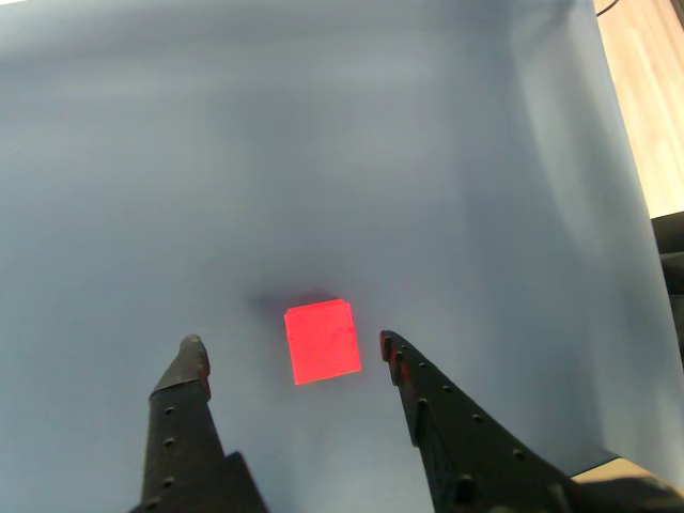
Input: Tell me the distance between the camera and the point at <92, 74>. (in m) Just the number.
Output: 0.158
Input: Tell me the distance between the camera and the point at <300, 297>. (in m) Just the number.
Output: 0.175
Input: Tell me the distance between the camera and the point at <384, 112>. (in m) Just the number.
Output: 0.191
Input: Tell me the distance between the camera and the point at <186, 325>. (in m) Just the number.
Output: 0.162
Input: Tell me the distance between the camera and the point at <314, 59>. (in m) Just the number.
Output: 0.180
